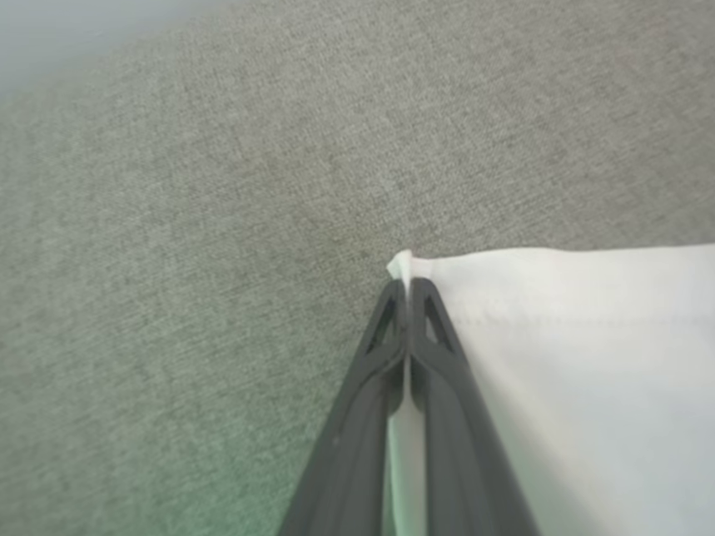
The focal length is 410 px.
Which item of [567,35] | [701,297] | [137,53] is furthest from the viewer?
[137,53]

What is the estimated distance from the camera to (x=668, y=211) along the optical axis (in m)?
0.09

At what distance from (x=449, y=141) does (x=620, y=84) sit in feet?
0.17

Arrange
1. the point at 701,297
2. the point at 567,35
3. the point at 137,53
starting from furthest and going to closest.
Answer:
the point at 137,53 > the point at 567,35 > the point at 701,297

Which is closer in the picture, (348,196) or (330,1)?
(348,196)

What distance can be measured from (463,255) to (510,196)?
0.064 feet

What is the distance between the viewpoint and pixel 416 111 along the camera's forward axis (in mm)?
108

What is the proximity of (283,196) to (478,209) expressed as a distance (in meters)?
0.05

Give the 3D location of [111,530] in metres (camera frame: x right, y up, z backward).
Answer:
(-0.054, -0.058, -0.090)

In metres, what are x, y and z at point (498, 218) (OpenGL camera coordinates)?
(0.035, 0.012, -0.096)

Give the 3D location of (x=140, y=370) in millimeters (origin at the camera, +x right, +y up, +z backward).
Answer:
(-50, -24, -97)

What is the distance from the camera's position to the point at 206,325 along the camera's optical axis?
0.10 meters

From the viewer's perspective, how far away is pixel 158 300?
101mm

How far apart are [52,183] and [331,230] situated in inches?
3.25

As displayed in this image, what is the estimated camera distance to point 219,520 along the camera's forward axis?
87 mm

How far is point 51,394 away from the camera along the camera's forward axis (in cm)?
9.9

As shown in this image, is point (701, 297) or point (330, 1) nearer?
point (701, 297)

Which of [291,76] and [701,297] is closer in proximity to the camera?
[701,297]

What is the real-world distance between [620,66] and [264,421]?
131 millimetres

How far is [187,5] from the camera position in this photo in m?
0.14

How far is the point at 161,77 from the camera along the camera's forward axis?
0.13 meters

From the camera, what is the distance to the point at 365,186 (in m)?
0.10

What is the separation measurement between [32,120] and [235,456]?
0.393 feet
